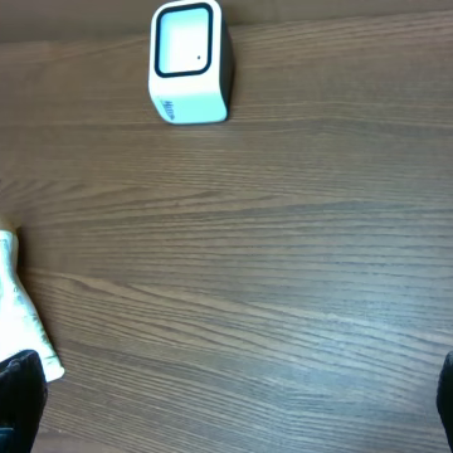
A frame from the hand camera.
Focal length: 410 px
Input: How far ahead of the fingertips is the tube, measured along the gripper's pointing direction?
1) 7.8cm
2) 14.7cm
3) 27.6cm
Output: 3
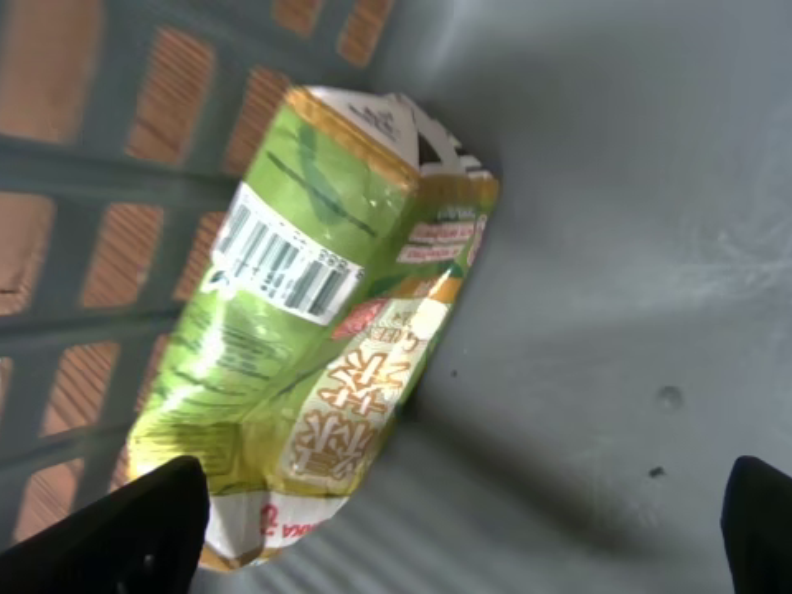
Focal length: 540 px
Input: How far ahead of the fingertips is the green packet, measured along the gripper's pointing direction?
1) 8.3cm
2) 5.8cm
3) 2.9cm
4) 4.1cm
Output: 4
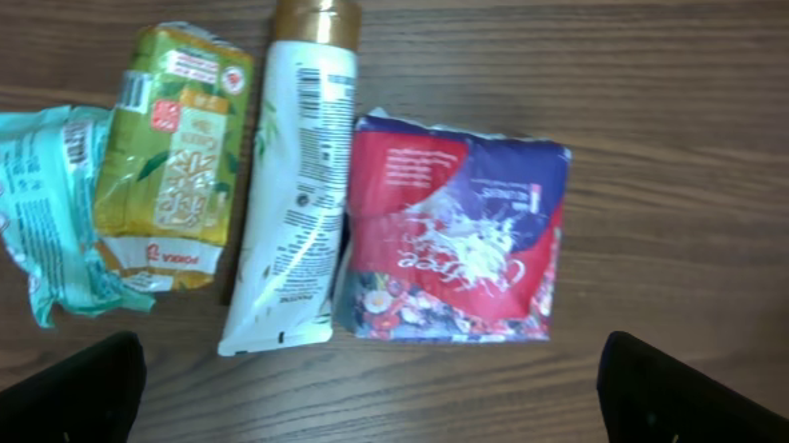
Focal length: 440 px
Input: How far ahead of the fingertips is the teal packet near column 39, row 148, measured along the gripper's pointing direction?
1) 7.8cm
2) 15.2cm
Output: 2
